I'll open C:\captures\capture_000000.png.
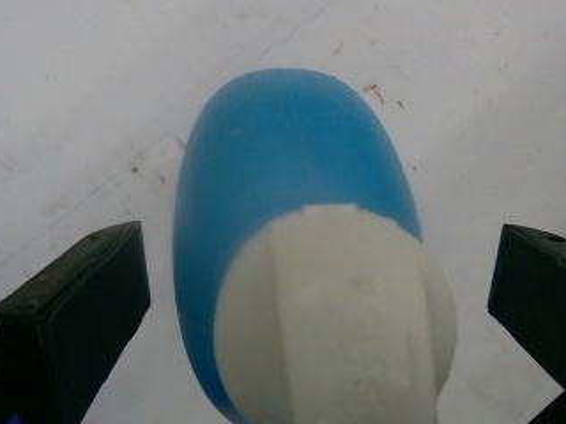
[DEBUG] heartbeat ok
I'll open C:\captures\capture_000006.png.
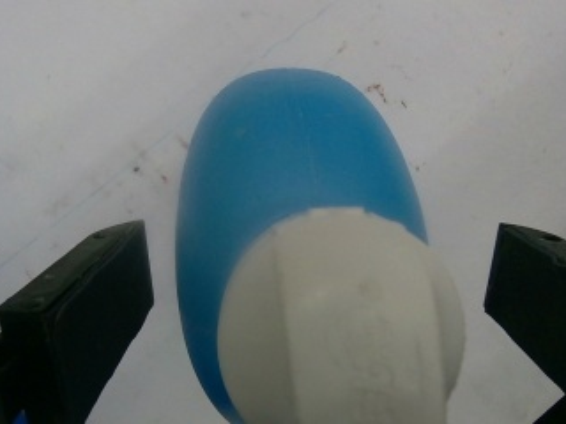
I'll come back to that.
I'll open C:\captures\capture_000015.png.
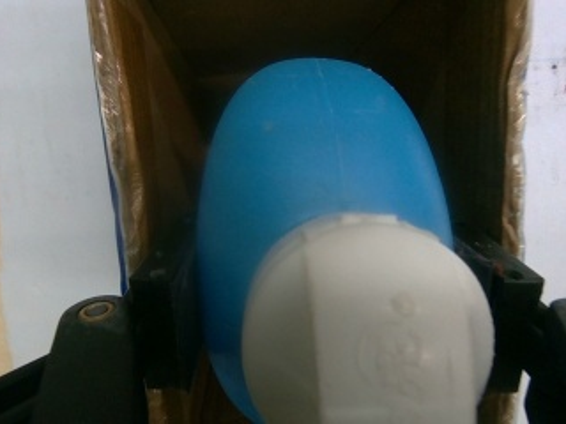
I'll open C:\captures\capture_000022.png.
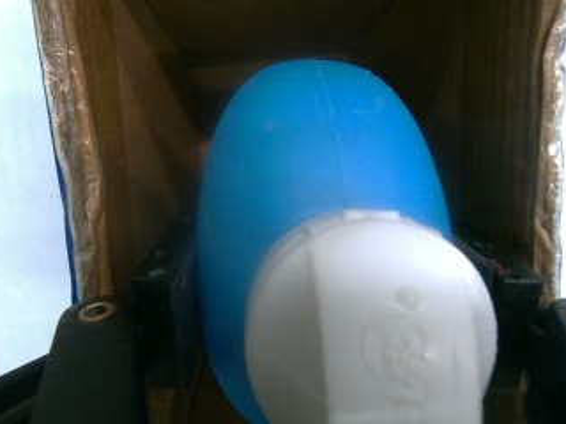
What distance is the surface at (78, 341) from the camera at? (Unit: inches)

~2.4 in

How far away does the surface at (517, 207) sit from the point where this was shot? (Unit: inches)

~3.2 in

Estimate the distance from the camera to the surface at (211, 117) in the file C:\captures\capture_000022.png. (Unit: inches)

~9.2 in

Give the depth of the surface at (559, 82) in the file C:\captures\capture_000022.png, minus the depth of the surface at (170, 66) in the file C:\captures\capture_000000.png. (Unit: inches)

-5.9 in

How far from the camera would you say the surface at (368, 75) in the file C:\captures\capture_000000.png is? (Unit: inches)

~9.5 in

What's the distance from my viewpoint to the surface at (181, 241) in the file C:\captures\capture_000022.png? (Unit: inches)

~3.2 in

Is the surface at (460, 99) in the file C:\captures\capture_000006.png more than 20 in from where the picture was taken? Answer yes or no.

no

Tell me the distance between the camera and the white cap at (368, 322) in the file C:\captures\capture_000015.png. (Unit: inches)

~2.0 in

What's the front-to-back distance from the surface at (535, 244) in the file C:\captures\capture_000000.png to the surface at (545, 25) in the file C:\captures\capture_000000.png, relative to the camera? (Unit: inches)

~6.6 in

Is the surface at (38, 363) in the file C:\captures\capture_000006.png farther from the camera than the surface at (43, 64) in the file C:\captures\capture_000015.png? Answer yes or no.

no

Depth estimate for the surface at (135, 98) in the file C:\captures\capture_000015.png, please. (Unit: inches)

~3.7 in

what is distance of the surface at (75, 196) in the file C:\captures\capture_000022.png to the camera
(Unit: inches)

~2.9 in

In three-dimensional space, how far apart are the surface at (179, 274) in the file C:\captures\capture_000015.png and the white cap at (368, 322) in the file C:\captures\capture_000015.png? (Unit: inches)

~1.5 in

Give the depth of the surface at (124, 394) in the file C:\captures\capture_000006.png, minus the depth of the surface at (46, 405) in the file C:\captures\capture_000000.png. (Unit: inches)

6.6 in

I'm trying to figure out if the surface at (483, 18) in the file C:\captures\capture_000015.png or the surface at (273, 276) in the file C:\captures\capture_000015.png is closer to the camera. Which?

the surface at (273, 276) in the file C:\captures\capture_000015.png

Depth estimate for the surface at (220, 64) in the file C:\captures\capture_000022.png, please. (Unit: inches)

~8.9 in

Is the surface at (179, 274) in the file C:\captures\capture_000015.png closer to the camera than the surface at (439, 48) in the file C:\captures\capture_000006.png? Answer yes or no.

yes

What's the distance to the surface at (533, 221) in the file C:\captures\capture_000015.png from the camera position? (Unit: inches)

~10.7 in

